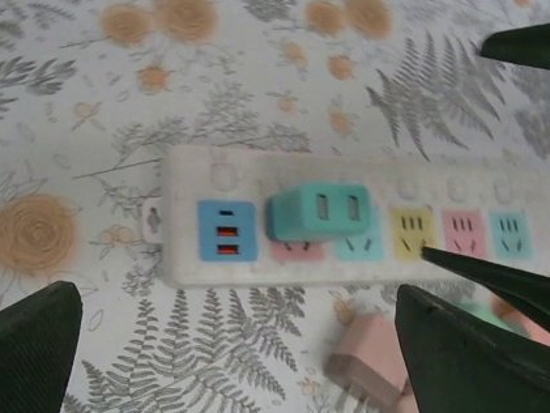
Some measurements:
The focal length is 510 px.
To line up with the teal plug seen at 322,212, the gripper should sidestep right.
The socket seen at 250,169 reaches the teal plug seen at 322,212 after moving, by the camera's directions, 1.3 inches to the right, 1.0 inches down and 1.7 inches back.
